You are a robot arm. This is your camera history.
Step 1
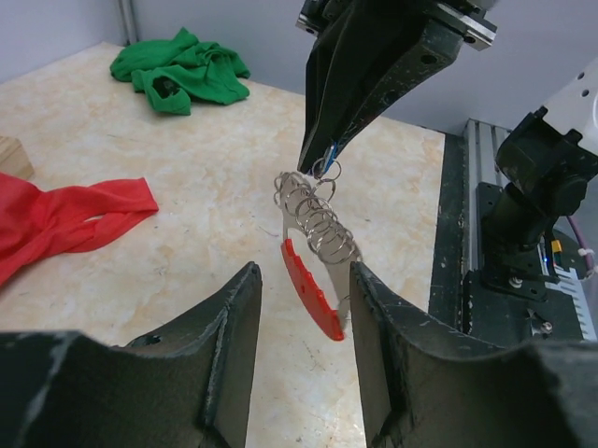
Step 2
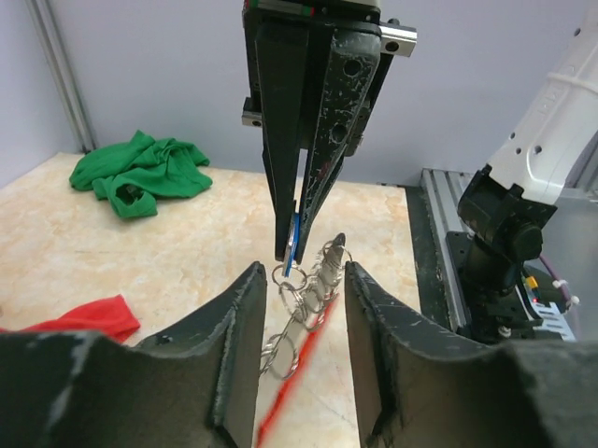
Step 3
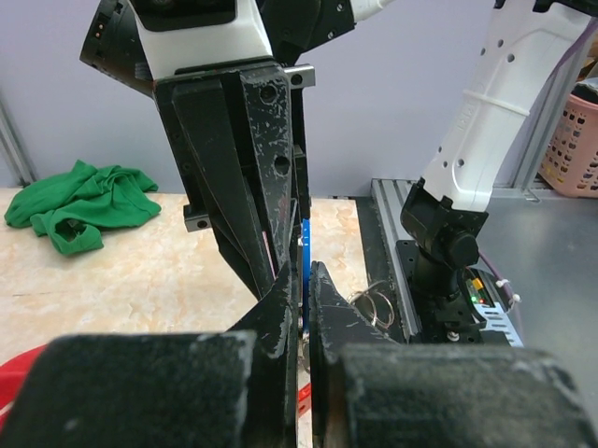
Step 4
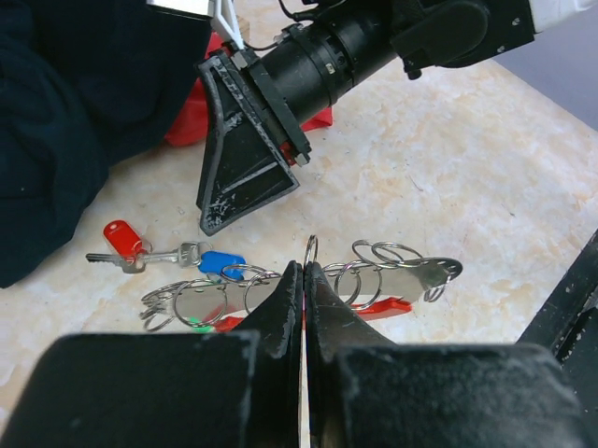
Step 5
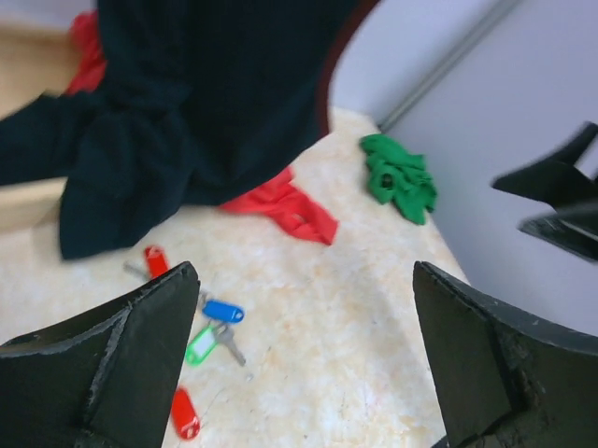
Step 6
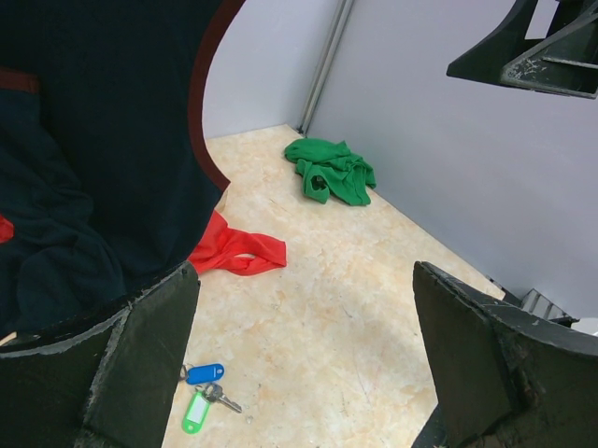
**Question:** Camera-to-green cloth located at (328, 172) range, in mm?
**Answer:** 835

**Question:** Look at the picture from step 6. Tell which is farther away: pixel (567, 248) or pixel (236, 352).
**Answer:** pixel (567, 248)

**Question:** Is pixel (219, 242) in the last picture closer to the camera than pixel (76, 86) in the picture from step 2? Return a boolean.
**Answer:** true

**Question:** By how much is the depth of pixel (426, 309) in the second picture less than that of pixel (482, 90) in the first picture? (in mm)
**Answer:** 185

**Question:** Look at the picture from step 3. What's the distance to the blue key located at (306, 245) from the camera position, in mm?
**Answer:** 127

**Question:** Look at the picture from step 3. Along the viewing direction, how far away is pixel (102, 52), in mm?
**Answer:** 211

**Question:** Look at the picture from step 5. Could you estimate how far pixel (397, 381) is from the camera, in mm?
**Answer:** 520

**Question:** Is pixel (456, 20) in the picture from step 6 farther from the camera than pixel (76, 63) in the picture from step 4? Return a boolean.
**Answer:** true

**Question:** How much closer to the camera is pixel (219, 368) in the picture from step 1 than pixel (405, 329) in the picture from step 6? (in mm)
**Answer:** 538

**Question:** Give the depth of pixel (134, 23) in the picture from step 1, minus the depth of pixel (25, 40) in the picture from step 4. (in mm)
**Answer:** 482

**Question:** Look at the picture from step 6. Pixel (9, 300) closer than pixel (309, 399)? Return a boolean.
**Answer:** true

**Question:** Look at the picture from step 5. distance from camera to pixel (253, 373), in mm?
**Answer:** 403

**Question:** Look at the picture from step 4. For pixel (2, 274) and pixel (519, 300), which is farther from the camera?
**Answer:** pixel (519, 300)

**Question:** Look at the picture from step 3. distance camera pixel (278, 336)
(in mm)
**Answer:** 76

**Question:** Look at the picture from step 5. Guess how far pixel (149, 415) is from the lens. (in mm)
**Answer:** 103

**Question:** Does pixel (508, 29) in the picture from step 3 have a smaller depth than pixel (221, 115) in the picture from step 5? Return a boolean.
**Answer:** true

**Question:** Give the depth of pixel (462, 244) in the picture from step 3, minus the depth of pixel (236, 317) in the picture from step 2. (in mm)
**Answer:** 300

